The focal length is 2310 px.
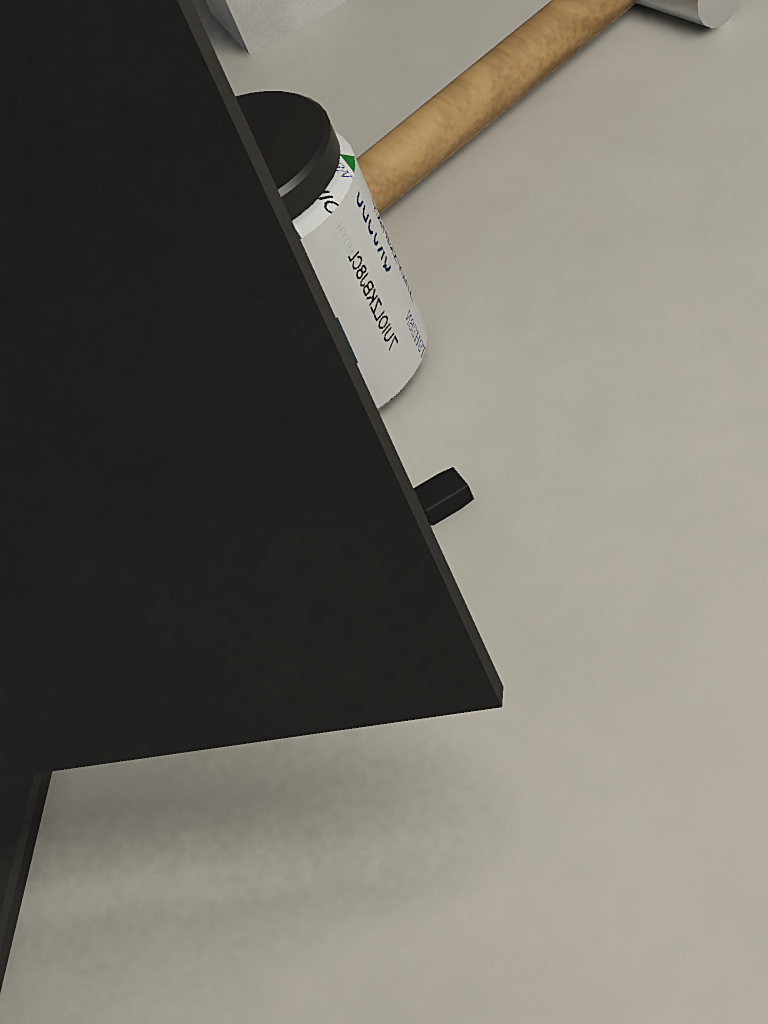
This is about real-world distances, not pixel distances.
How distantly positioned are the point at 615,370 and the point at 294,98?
0.527ft

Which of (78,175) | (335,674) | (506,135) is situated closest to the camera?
(78,175)

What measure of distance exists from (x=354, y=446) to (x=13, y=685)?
153 mm

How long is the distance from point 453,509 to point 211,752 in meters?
0.129

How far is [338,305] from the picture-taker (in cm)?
87.3

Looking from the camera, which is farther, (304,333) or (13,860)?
(13,860)

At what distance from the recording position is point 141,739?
2.352ft

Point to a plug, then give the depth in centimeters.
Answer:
(443, 495), 85.7 centimeters

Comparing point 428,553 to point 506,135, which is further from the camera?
point 506,135

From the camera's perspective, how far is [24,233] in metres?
0.573

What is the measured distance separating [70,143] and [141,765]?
326mm

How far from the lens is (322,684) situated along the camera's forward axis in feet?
2.263

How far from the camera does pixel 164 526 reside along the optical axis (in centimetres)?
64.6

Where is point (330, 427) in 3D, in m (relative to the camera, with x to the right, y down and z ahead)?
(-0.014, -0.022, 0.612)

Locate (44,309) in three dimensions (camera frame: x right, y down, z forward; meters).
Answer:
(-0.087, -0.052, 0.591)

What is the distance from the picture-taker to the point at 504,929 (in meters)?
0.723

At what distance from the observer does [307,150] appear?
0.852m

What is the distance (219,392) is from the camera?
0.606m
